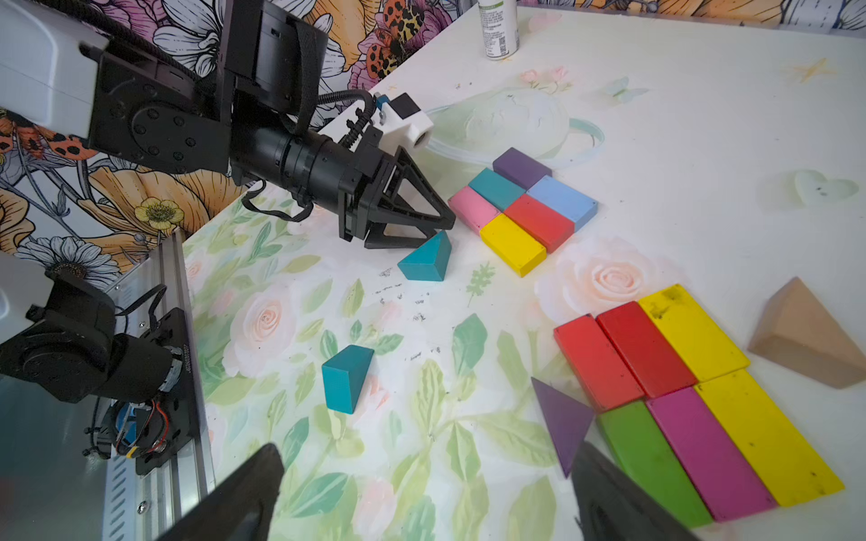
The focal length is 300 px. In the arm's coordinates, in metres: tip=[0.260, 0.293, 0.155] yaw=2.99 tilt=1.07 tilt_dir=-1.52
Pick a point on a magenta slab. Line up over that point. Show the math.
Magenta slab: at (735, 494)
Spot straight below the gripper: (499, 477)
Offset right in the picture ≈ 0.123 m
Offset up in the picture ≈ -0.009 m
Picture right, in the arm's axes = (cos(yaw), sin(yaw)) = (cos(2.99), sin(2.99)) = (-0.989, 0.151)
Picture up, in the arm's axes = (-sin(yaw), cos(yaw)) = (-0.151, -0.989)
Move = offset right * picture right + offset up * picture up = 0.123 * (-0.989, 0.151) + (-0.009) * (-0.151, -0.989) = (-0.120, 0.027) m
Target = tip + move = (0.260, 0.293) + (-0.120, 0.027) = (0.140, 0.320) m
Length of the move = sqrt((-0.120)^2 + 0.027^2) = 0.123 m
Lined up already (within 0.02 m)? 0.123 >= 0.02, so no
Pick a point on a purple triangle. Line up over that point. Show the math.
Purple triangle: at (569, 418)
Spot straight below the gripper: (499, 477)
Offset right in the picture ≈ 0.050 m
Offset up in the picture ≈ 0.028 m
Picture right, in the arm's axes = (cos(yaw), sin(yaw)) = (cos(2.99), sin(2.99)) = (-0.989, 0.151)
Picture up, in the arm's axes = (-sin(yaw), cos(yaw)) = (-0.151, -0.989)
Move = offset right * picture right + offset up * picture up = 0.050 * (-0.989, 0.151) + 0.028 * (-0.151, -0.989) = (-0.054, -0.020) m
Target = tip + move = (0.260, 0.293) + (-0.054, -0.020) = (0.206, 0.273) m
Length of the move = sqrt((-0.054)^2 + (-0.020)^2) = 0.058 m
Lined up already (within 0.02 m)? 0.058 >= 0.02, so no
